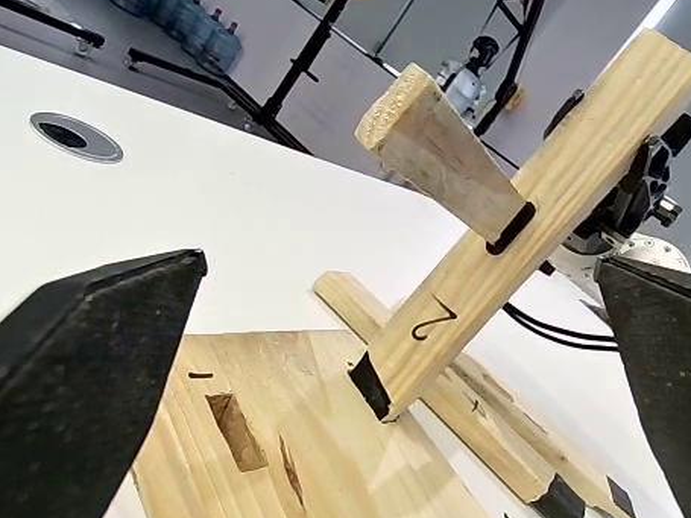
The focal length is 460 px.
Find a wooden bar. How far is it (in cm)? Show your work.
Pixel: (643, 91)
Opposite edges: (364, 398), (681, 49)
Span in the image = √((681 − 364)² + (398 − 49)²) = 471 px
Real span ≈ 23.0 cm
Distance from the camera = focal length × real span / span in the image = 460 × 23.0 / 471 = 22.5 cm
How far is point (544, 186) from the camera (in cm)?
23.4
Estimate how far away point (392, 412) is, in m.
0.244
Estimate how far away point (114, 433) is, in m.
0.068
